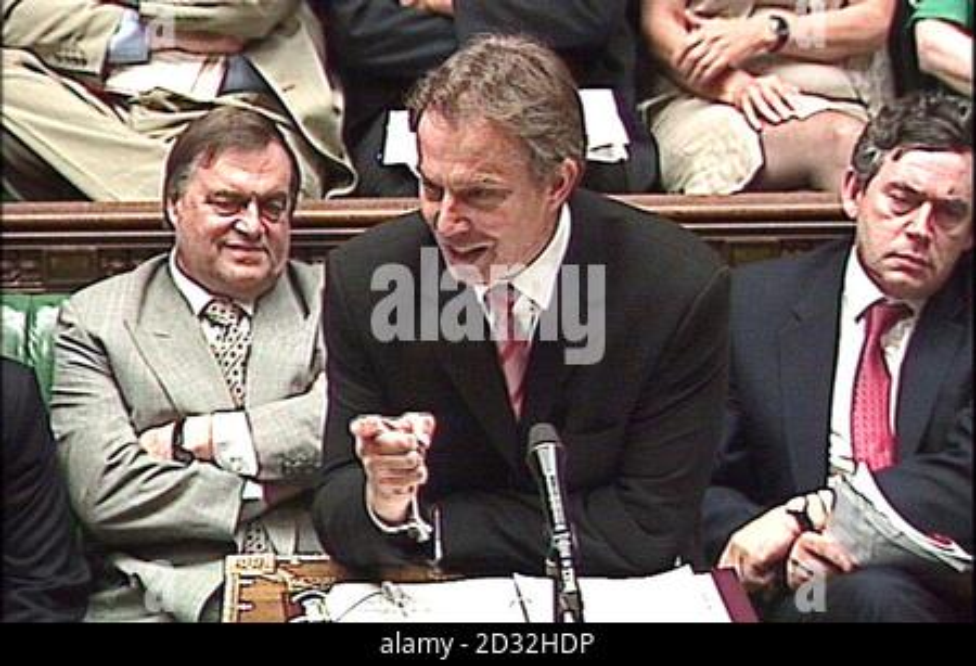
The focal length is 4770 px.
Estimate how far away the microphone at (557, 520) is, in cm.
387.7
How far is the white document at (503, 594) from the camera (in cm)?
413.3
